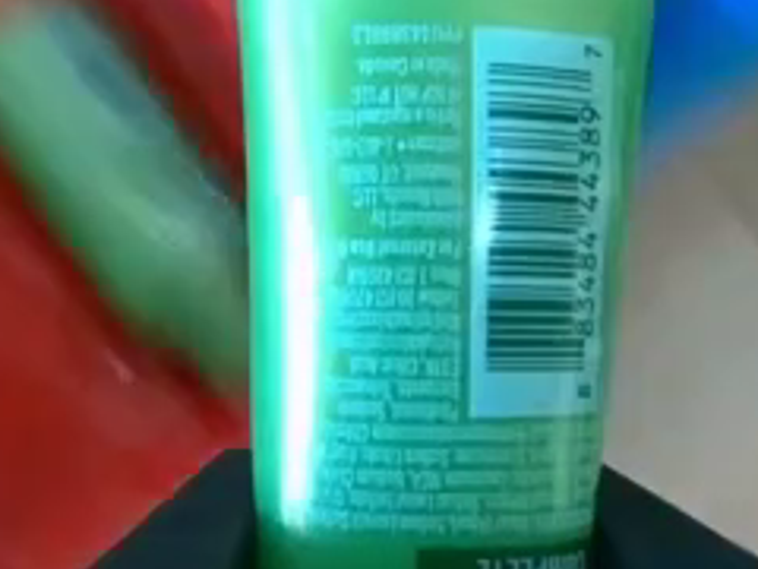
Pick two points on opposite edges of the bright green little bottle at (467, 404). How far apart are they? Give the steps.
Physical span ≈ 2.9 cm
Edges: (251, 404), (604, 404)
Span in the image = 604 − 251 = 353 px
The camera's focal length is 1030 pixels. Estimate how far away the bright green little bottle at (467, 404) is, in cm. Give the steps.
Depth = focal length × physical span ÷ span in the image = 1030 × 2.9 ÷ 353 = 8.5 cm
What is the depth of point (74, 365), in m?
0.228
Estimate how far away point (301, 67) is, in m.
0.081
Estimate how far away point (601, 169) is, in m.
0.081
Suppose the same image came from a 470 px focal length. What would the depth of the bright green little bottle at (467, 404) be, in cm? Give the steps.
Depth = focal length × physical span ÷ span in the image = 470 × 2.9 ÷ 353 = 3.9 cm
